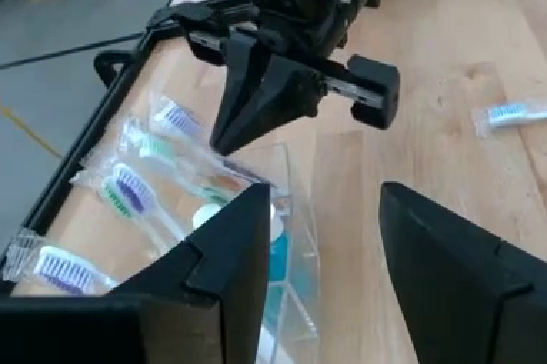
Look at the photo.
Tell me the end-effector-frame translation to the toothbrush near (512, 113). Right 202mm, then down 85mm, then forward 303mm
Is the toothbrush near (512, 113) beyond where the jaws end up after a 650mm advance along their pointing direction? No
